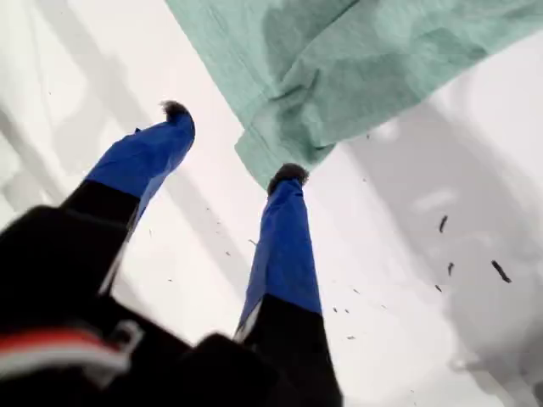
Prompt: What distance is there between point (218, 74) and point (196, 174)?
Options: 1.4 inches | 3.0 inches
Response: 3.0 inches

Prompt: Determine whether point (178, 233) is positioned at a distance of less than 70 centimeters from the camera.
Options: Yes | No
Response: Yes

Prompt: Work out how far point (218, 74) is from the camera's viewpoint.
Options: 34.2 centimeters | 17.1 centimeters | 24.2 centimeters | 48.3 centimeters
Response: 24.2 centimeters

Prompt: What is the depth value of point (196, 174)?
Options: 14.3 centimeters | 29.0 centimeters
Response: 29.0 centimeters

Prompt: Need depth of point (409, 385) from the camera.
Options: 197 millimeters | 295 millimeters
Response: 295 millimeters

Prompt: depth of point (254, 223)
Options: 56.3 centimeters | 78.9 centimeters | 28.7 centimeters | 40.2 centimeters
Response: 28.7 centimeters

